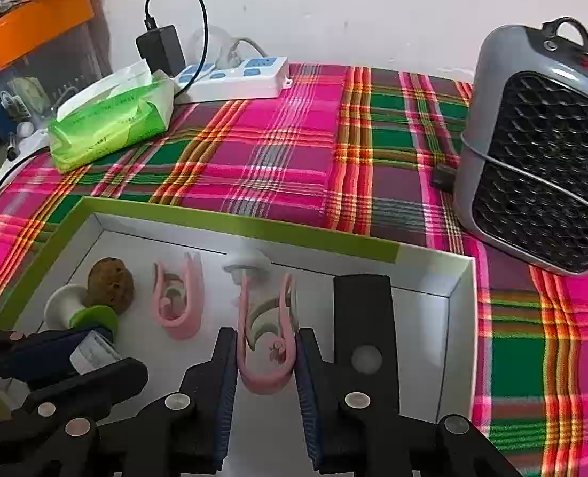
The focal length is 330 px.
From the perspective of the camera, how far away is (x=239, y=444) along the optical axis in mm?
123

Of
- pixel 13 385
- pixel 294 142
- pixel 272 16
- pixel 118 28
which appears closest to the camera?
pixel 13 385

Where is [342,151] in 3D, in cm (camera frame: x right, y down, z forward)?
(4.0, -7.0, 25.7)

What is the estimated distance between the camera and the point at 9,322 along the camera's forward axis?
0.452ft

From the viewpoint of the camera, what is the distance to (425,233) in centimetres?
19.6

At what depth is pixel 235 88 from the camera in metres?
0.331

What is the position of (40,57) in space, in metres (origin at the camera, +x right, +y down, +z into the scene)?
(-0.380, -0.293, 0.337)

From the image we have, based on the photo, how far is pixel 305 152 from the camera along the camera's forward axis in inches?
10.23

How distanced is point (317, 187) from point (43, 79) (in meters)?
0.486

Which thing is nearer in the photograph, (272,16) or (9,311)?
(9,311)

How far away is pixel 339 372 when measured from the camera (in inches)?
3.64

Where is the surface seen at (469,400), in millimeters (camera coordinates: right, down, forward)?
(66, 57, 97)

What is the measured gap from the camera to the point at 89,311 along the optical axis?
138 millimetres

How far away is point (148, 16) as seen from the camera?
0.308 metres

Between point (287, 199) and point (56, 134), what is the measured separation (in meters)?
0.260

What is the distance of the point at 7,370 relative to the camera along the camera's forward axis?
9.1 cm

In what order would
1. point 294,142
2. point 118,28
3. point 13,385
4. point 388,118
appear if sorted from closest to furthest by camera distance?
point 13,385 → point 294,142 → point 388,118 → point 118,28

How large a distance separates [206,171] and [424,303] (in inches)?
7.29

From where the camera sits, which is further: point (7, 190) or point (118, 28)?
point (118, 28)

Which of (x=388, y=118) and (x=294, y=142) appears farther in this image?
(x=388, y=118)

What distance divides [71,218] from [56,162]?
14.5 cm

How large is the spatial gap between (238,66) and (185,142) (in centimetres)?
13.9

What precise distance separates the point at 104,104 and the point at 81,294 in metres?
0.226
